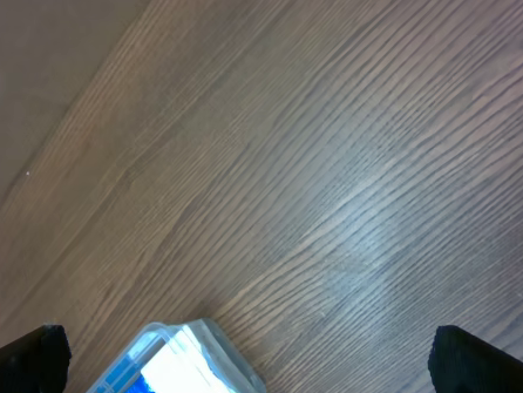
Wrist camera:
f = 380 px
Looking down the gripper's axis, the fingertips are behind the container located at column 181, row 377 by 21 cm.
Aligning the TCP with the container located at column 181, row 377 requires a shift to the left.
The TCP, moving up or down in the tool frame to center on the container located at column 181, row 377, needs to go 25 cm down.
